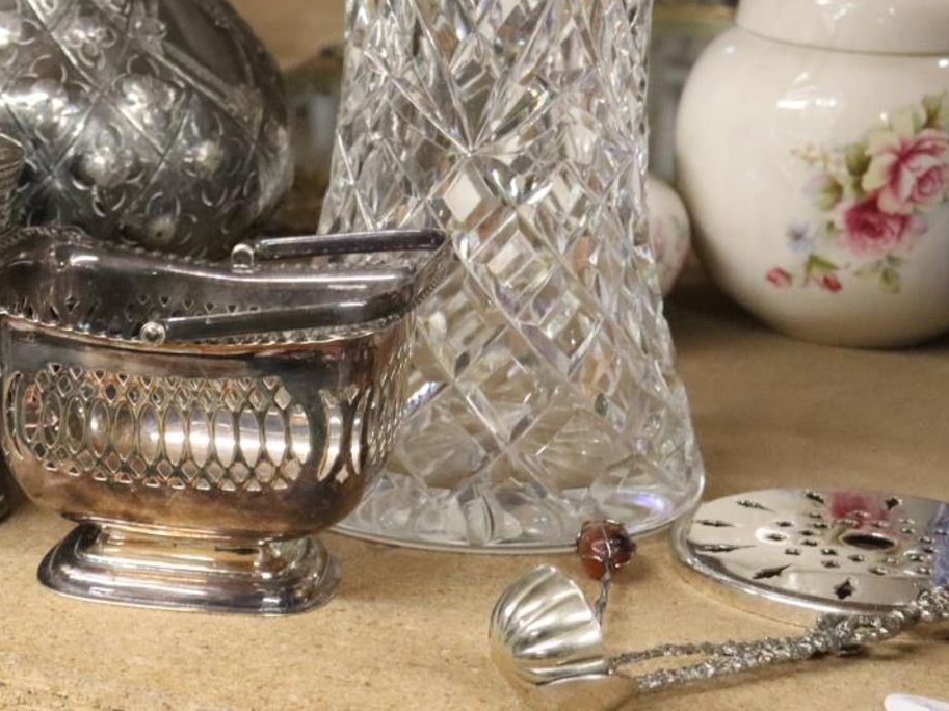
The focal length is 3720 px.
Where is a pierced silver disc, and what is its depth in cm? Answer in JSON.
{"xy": [867, 554], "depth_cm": 96.4}
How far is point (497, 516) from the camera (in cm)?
98.8
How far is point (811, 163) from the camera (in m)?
1.142
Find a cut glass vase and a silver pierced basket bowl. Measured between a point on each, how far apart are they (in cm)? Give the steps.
Cut glass vase: pixel (513, 7), depth ≈ 100.0 cm
Silver pierced basket bowl: pixel (201, 404), depth ≈ 91.0 cm
Gap across the image ≈ 12.7 cm
Depth gap = 100.0 - 91.0 = 9.0 cm
Distance = sqrt(gap across the image^2 + depth gap^2) = sqrt(12.7^2 + 9.0^2) = 15.6 cm
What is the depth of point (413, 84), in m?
1.008
